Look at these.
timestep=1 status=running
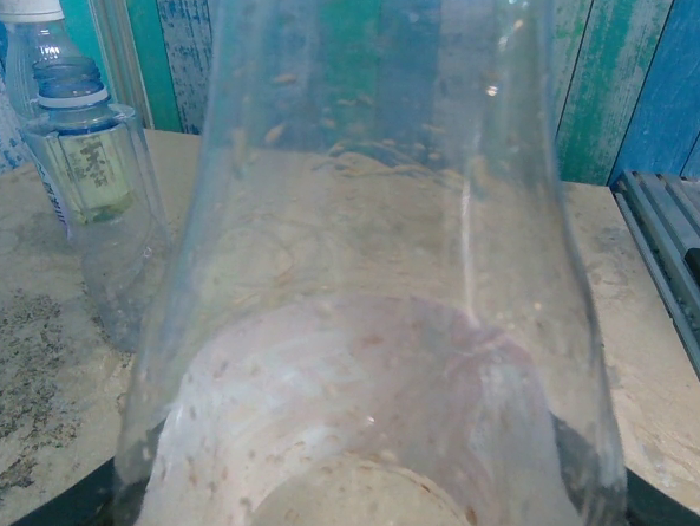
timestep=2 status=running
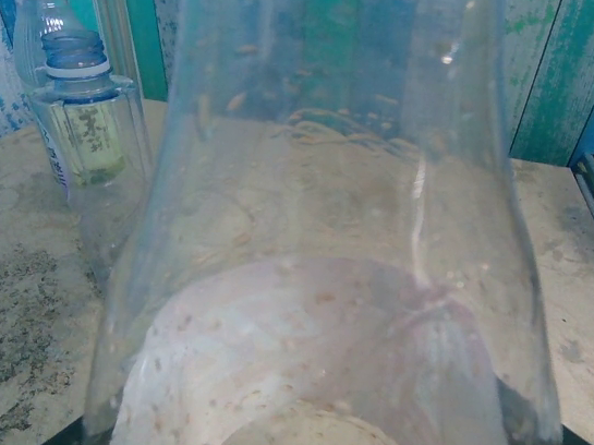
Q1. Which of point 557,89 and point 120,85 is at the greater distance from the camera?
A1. The more distant is point 557,89.

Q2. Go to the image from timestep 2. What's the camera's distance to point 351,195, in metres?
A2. I'd estimate 0.372 m.

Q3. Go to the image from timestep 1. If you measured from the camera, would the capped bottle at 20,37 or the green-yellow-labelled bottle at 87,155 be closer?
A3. Looks like the green-yellow-labelled bottle.

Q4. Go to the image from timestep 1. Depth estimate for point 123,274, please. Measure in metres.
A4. About 0.275 m.

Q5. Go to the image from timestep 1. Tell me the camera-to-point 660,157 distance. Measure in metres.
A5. 0.584 m.

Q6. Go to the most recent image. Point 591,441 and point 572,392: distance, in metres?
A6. The distance is about 0.034 m.

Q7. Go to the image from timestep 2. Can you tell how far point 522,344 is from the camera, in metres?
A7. Estimated at 0.293 m.

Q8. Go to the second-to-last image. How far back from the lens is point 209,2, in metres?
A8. About 0.628 m from the camera.

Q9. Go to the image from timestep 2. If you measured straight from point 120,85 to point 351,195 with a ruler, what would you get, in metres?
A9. Estimated: 0.203 m.

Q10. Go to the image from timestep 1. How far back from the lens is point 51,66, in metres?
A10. It's 0.224 m away.

